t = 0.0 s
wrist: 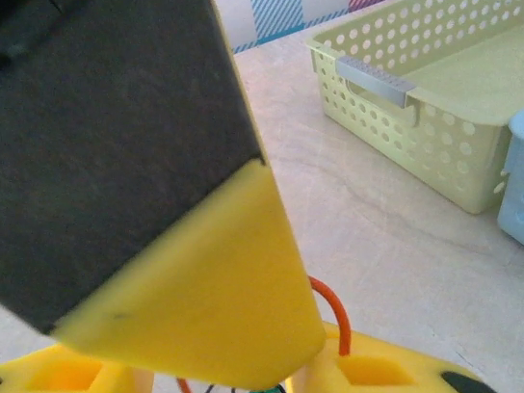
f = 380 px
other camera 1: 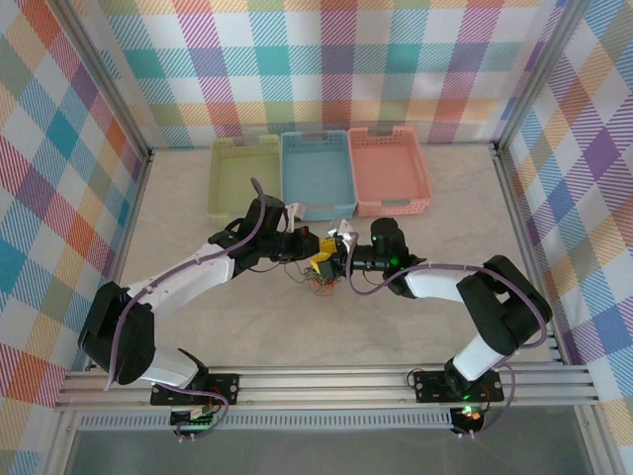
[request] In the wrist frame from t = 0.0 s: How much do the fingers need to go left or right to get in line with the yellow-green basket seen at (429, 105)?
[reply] 5.4 inches right
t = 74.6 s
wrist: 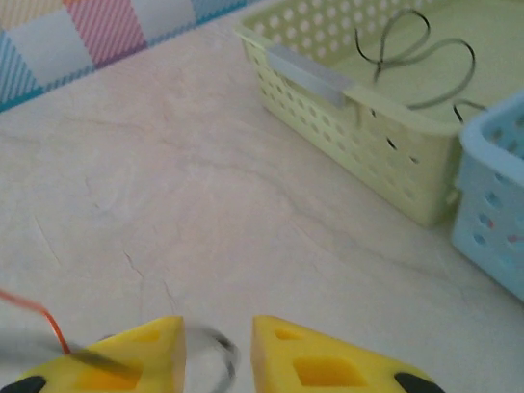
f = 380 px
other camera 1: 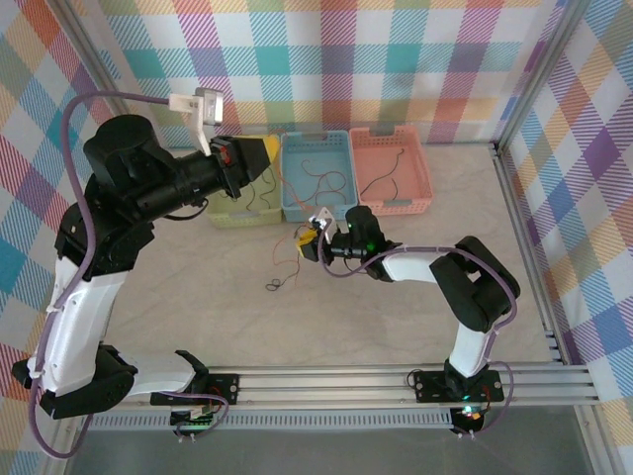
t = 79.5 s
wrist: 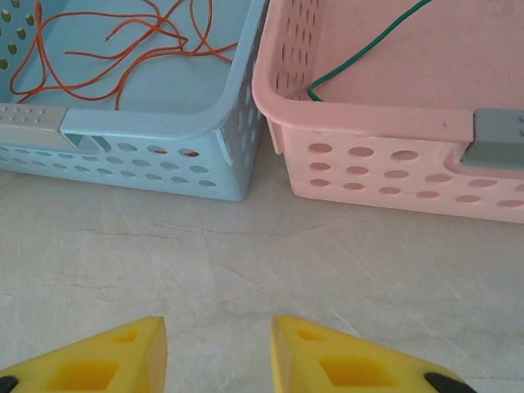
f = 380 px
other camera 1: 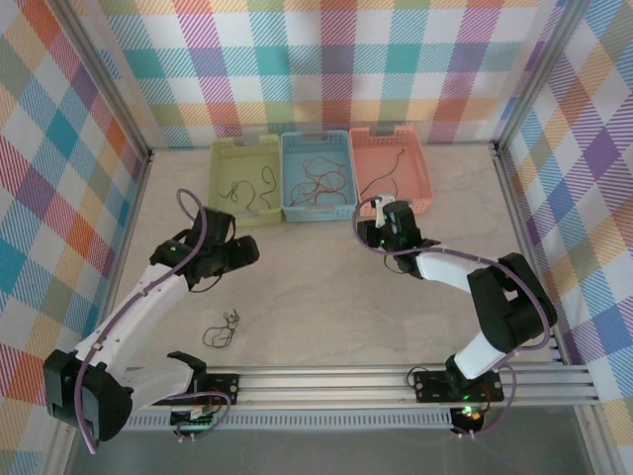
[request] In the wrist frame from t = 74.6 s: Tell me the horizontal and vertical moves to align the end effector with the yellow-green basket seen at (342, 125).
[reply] 3.3 inches right, 0.1 inches up
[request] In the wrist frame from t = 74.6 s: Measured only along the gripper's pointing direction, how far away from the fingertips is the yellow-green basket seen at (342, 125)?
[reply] 6.7 inches
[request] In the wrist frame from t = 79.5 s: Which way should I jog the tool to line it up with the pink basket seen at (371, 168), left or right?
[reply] Right
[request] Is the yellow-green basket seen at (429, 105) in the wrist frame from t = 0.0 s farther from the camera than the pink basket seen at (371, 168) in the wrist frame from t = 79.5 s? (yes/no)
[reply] Yes
